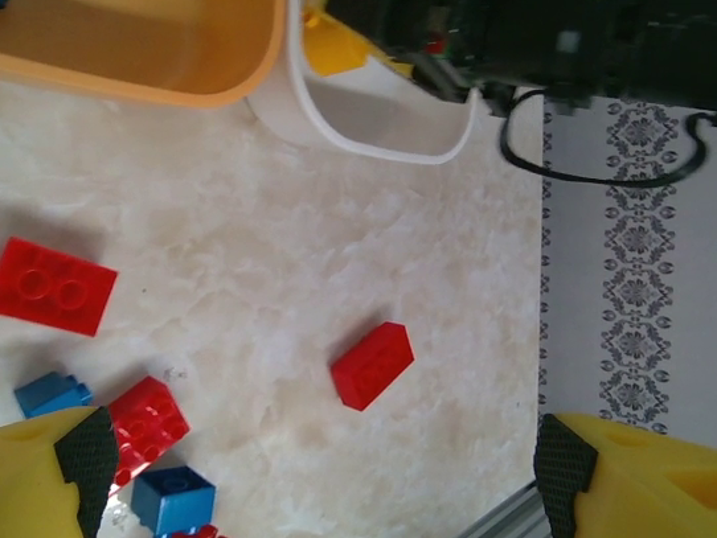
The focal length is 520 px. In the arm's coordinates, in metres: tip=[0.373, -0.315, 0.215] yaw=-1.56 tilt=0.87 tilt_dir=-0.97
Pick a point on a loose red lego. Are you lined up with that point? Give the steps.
Loose red lego: pixel (371, 365)
Where the gripper would land, going straight down: (36, 321)
Error right in the picture ≈ 0.208 m
Error up in the picture ≈ -0.052 m
Picture right, in the arm's axes = (cos(yaw), sin(yaw)) = (cos(-1.56), sin(-1.56)) = (0.011, -1.000)
Picture up, in the arm's axes = (-sin(yaw), cos(yaw)) = (1.000, 0.011)
Move = error right × picture right + error up × picture up = 0.208 × (0.011, -1.000) + (-0.052) × (1.000, 0.011) = (-0.050, -0.209) m
New position = tip + move = (0.373, -0.315) + (-0.050, -0.209) = (0.323, -0.524) m
Length of the move = √((-0.050)² + (-0.209)²) = 0.215 m
Lined up (within 0.02 m)? 0.215 ≥ 0.02, so no
